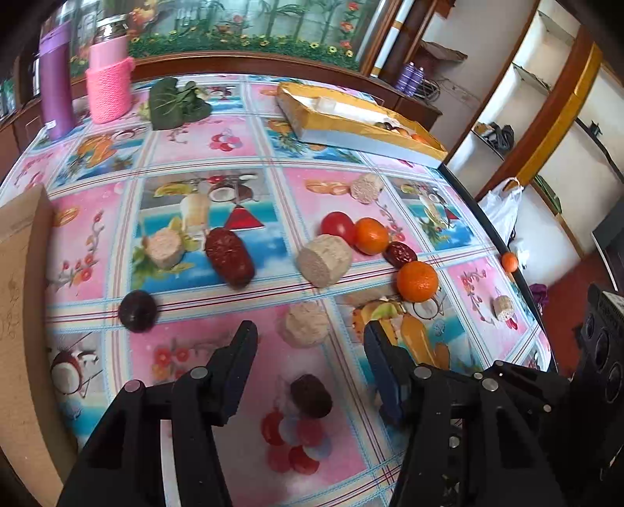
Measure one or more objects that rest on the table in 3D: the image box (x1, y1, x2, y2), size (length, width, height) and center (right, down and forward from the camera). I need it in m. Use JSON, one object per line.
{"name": "dark purple grape", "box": [118, 290, 157, 333], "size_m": [0.025, 0.021, 0.018], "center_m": [-0.105, 0.036, 0.115]}
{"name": "dried red date", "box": [205, 227, 255, 289], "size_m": [0.042, 0.022, 0.023], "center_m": [-0.056, 0.006, 0.153]}

